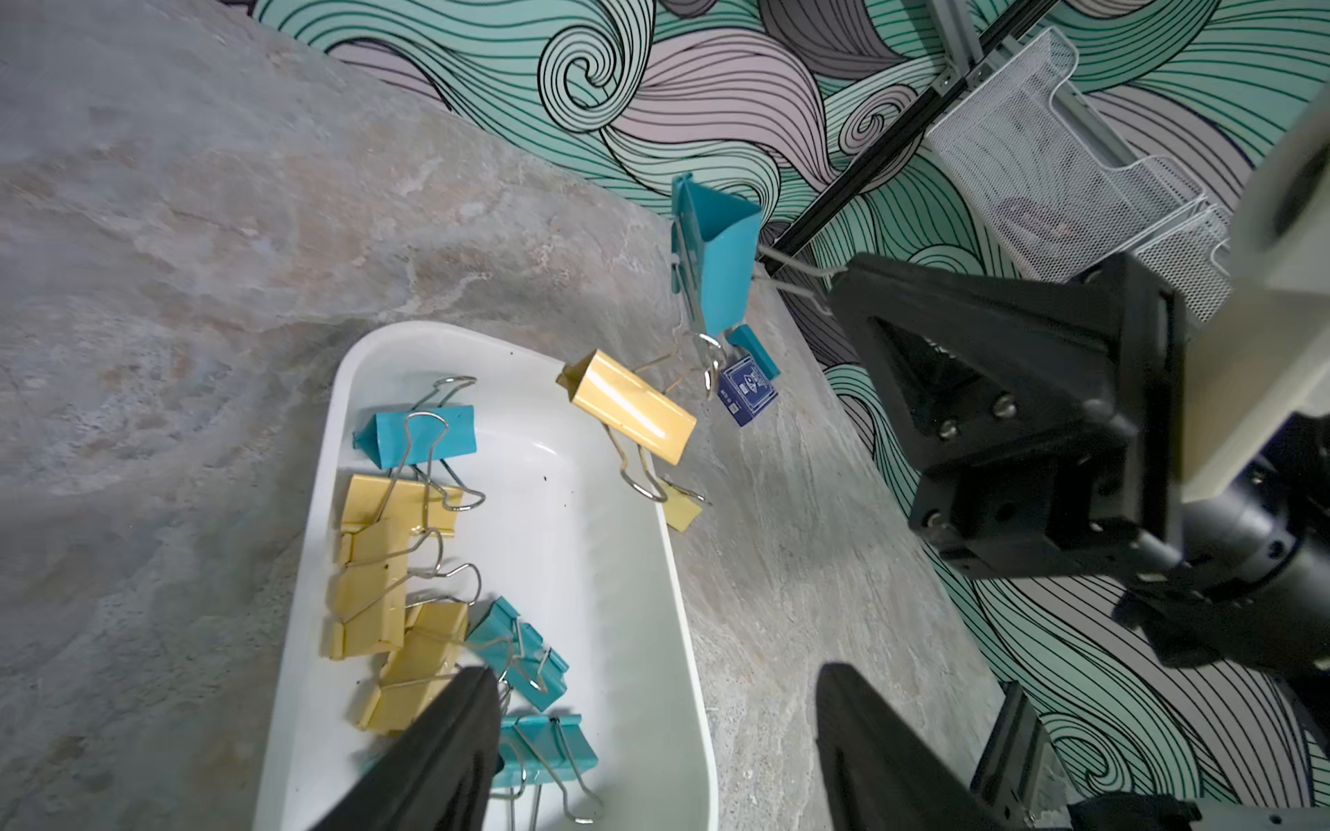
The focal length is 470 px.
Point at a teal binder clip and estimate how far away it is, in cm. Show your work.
Pixel: (506, 642)
Edge pixels: (482, 619), (562, 694)
Span in the image = √((562 − 482)² + (694 − 619)²) = 110 px
Actual span ≈ 5.2 cm
Depth = focal length × actual span / span in the image = 470 × 5.2 / 110 = 22.2 cm
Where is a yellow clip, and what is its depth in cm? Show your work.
Pixel: (607, 390)
Edge pixels: (568, 365), (687, 442)
Span in the image = √((687 − 568)² + (442 − 365)²) = 142 px
Actual span ≈ 5.3 cm
Depth = focal length × actual span / span in the image = 470 × 5.3 / 142 = 17.5 cm
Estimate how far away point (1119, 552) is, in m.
0.129
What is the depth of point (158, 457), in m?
0.188
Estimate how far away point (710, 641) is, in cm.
33.0
